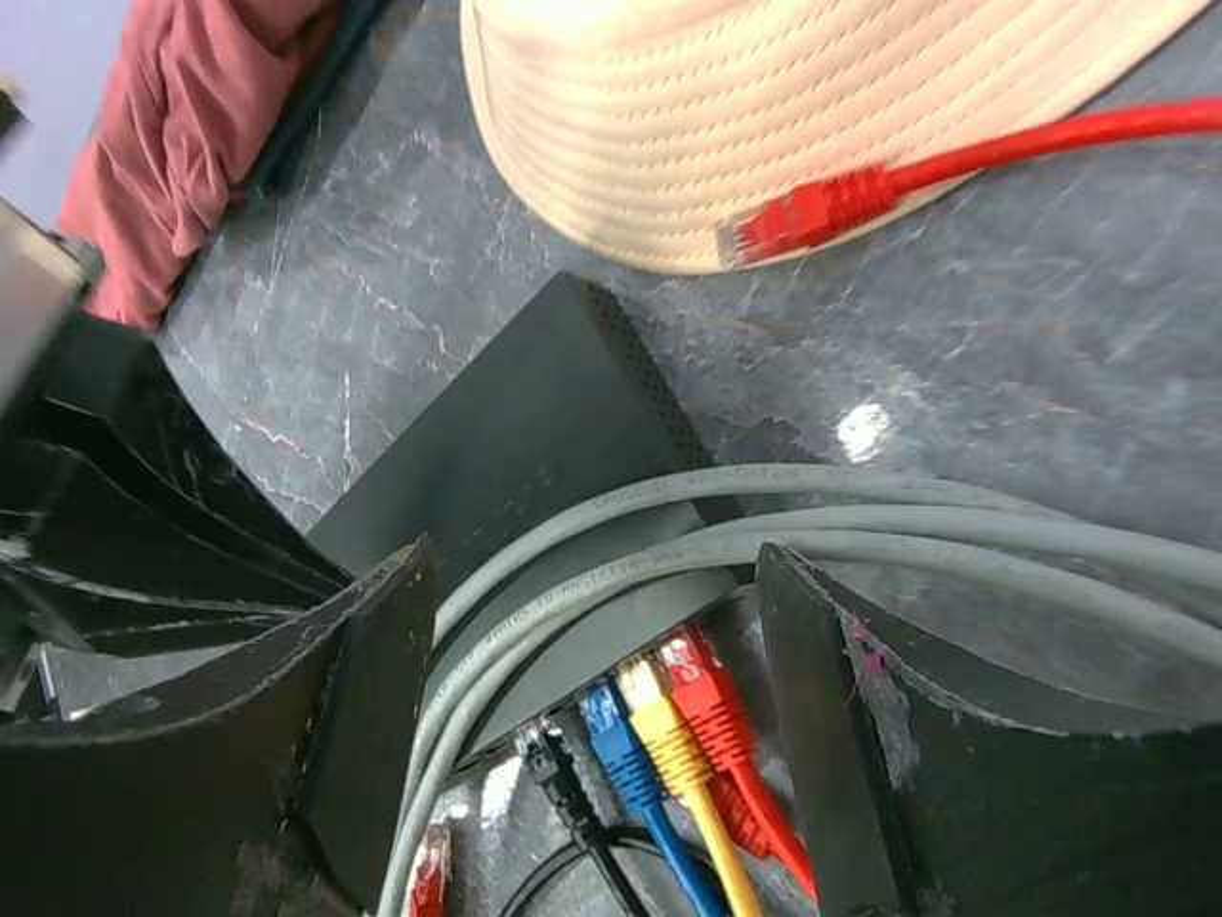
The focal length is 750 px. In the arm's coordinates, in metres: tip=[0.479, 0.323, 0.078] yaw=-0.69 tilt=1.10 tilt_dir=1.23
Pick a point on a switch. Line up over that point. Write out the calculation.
Switch: at (516, 440)
Where the gripper would land: (671, 563)
Gap right in the picture ≈ -0.052 m
Gap up in the picture ≈ 0.035 m
Picture right, in the arm's axes = (cos(yaw), sin(yaw)) = (cos(-0.69), sin(-0.69)) = (0.771, -0.637)
Picture up, in the arm's axes = (-sin(yaw), cos(yaw)) = (0.637, 0.771)
Move = gap right × picture right + gap up × picture up = -0.052 × (0.771, -0.637) + 0.035 × (0.637, 0.771) = (-0.018, 0.060) m
Target = tip + move = (0.479, 0.323) + (-0.018, 0.060) = (0.461, 0.383) m
Length of the move = √((-0.018)² + 0.060²) = 0.063 m
Lined up before moving (within 0.02 m)? 0.063 ≥ 0.02, so no
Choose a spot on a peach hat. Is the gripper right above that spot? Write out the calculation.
Peach hat: at (804, 96)
Where the gripper would land: (671, 563)
Gap right in the picture ≈ 0.036 m
Gap up in the picture ≈ 0.105 m
Picture right, in the arm's axes = (cos(yaw), sin(yaw)) = (cos(-0.69), sin(-0.69)) = (0.771, -0.637)
Picture up, in the arm's axes = (-sin(yaw), cos(yaw)) = (0.637, 0.771)
Move = gap right × picture right + gap up × picture up = 0.036 × (0.771, -0.637) + 0.105 × (0.637, 0.771) = (0.095, 0.058) m
Target = tip + move = (0.479, 0.323) + (0.095, 0.058) = (0.574, 0.381) m
Length of the move = √(0.095² + 0.058²) = 0.111 m
Lined up (within 0.02 m)? 0.111 ≥ 0.02, so no
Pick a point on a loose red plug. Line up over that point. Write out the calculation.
Loose red plug: at (804, 214)
Where the gripper would land: (671, 563)
Gap right in the picture ≈ 0.033 m
Gap up in the picture ≈ 0.080 m
Picture right, in the arm's axes = (cos(yaw), sin(yaw)) = (cos(-0.69), sin(-0.69)) = (0.771, -0.637)
Picture up, in the arm's axes = (-sin(yaw), cos(yaw)) = (0.637, 0.771)
Move = gap right × picture right + gap up × picture up = 0.033 × (0.771, -0.637) + 0.080 × (0.637, 0.771) = (0.076, 0.041) m
Target = tip + move = (0.479, 0.323) + (0.076, 0.041) = (0.555, 0.364) m
Length of the move = √(0.076² + 0.041²) = 0.086 m
Lined up before moving (within 0.02 m)? 0.086 ≥ 0.02, so no
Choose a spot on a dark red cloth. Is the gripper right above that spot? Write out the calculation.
Dark red cloth: at (172, 134)
Where the gripper would land: (671, 563)
Gap right in the picture ≈ -0.235 m
Gap up in the picture ≈ 0.184 m
Picture right, in the arm's axes = (cos(yaw), sin(yaw)) = (cos(-0.69), sin(-0.69)) = (0.771, -0.637)
Picture up, in the arm's axes = (-sin(yaw), cos(yaw)) = (0.637, 0.771)
Move = gap right × picture right + gap up × picture up = -0.235 × (0.771, -0.637) + 0.184 × (0.637, 0.771) = (-0.064, 0.292) m
Target = tip + move = (0.479, 0.323) + (-0.064, 0.292) = (0.415, 0.615) m
Length of the move = √((-0.064)² + 0.292²) = 0.299 m
Lined up (within 0.02 m)? 0.299 ≥ 0.02, so no
